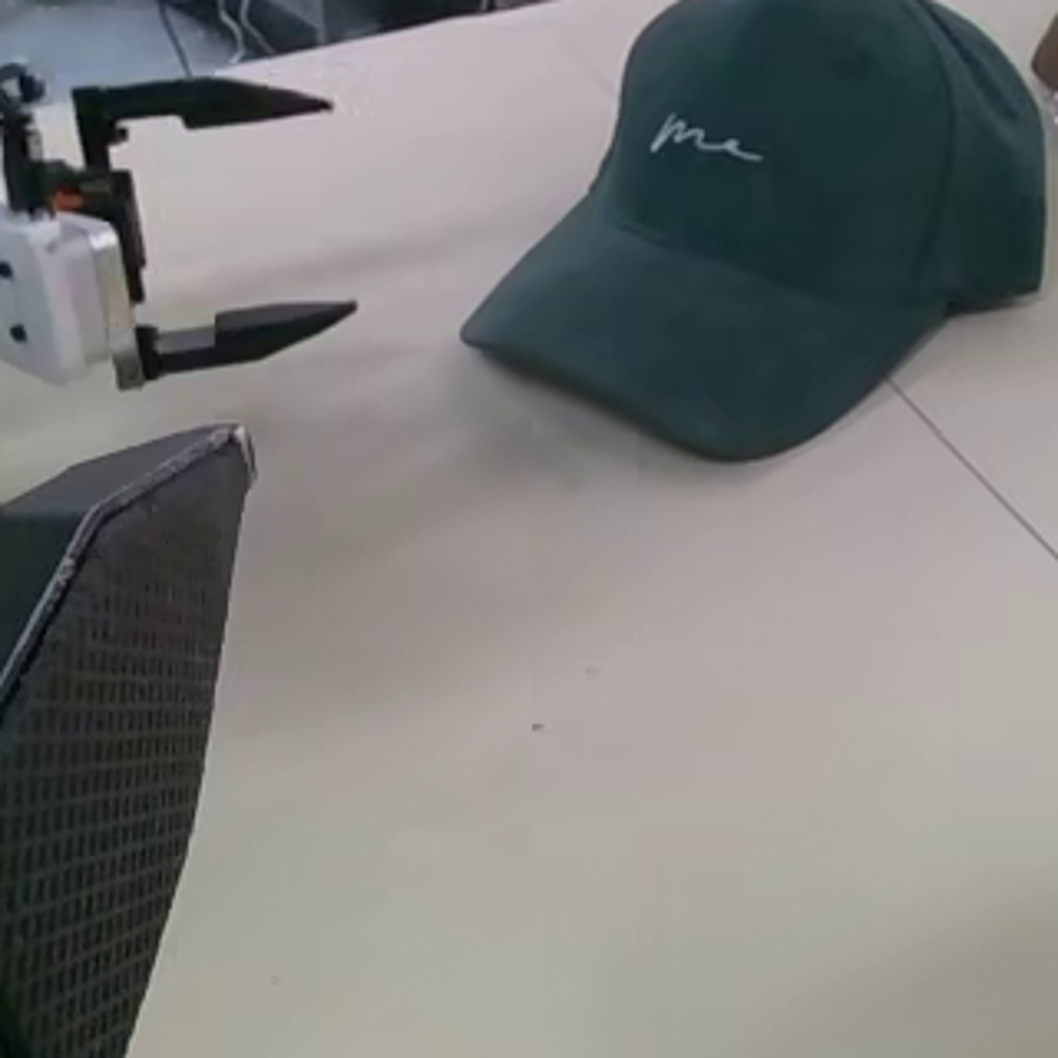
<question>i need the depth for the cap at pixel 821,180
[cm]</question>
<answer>48.2</answer>
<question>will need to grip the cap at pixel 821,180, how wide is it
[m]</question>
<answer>0.151</answer>
